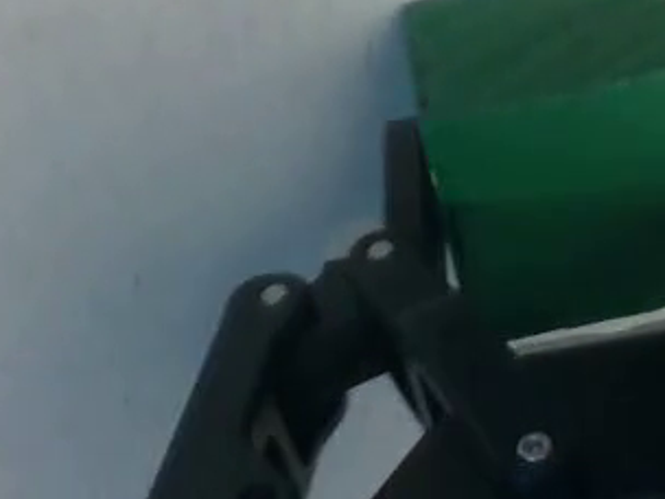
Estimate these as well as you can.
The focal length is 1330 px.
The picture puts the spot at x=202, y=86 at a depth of twenty-seven centimetres.
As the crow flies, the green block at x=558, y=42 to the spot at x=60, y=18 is ten centimetres.
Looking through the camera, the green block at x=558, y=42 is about twenty-three centimetres away.
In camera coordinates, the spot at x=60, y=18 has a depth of twenty-seven centimetres.
